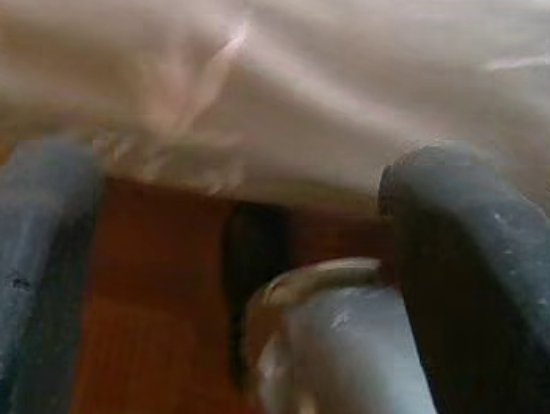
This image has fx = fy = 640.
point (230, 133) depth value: 0.259 m
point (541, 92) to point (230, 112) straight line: 0.116 m
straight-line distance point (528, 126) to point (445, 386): 0.183 m
